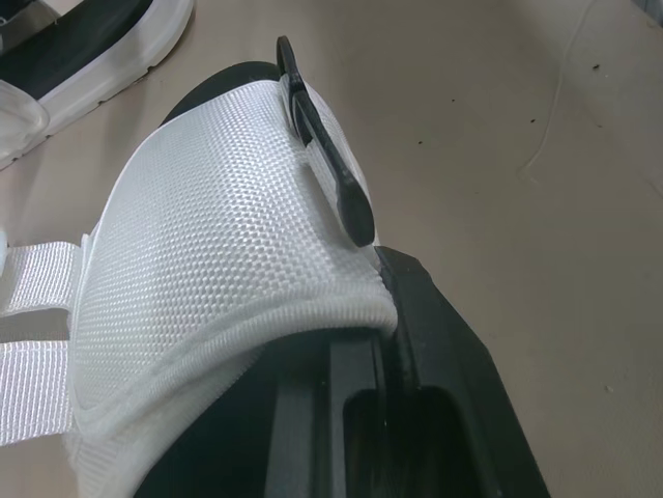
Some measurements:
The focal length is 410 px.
The distance from the camera to the spot at column 472, row 223 is 4.7 in.
The spot at column 523, row 159 is at a depth of 4.8 in.
The camera is separated from the spot at column 593, row 450 by 3.4 in.
